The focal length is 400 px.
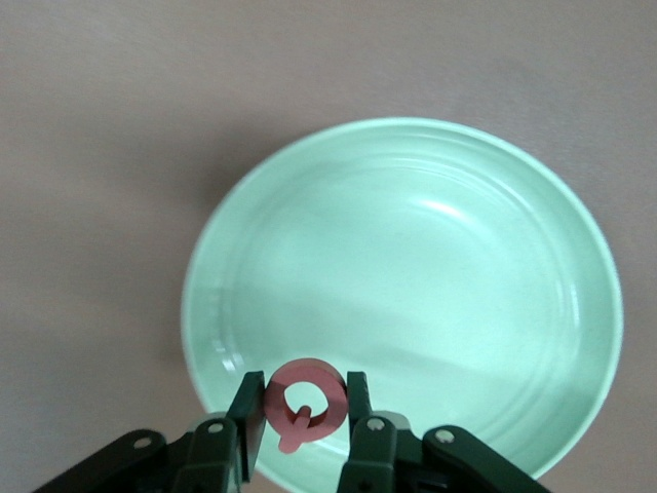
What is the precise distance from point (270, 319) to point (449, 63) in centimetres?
14.9

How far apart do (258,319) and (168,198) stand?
7.7 cm

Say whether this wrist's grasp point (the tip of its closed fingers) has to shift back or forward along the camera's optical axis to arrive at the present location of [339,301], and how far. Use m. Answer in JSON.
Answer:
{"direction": "forward", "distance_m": 0.038}

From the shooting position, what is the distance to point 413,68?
0.178 m

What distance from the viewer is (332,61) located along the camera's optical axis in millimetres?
180

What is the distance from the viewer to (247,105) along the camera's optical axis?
188mm

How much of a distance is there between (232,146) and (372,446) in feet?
0.483

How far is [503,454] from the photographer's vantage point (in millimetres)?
200

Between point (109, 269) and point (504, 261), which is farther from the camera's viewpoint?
point (109, 269)

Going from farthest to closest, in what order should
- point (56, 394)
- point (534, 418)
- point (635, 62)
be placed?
point (56, 394)
point (534, 418)
point (635, 62)

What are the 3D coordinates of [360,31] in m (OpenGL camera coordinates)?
(0.013, 0.097, -0.176)

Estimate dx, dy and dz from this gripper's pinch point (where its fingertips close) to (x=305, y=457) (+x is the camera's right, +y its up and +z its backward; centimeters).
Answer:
(-0.3, -5.4, -5.1)

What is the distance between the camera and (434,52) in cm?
17.5

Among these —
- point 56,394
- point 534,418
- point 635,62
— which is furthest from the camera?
point 56,394

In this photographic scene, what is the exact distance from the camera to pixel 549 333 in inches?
7.49

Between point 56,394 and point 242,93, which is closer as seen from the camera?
point 242,93

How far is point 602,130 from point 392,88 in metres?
0.095

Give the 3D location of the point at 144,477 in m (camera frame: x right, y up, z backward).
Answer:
(-0.048, -0.059, -0.102)

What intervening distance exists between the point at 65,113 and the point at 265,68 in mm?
105

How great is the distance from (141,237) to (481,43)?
0.623ft

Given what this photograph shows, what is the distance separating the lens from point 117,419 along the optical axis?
23.6 cm

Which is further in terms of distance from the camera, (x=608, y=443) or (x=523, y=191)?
(x=608, y=443)

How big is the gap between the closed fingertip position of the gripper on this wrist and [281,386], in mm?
20

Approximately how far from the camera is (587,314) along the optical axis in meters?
0.179

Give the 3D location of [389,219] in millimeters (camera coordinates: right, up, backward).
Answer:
(28, 14, -190)

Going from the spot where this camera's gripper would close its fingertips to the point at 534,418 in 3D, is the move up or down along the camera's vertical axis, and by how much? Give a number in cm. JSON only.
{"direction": "down", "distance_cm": 2.5}

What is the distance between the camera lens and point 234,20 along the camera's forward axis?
0.180 meters
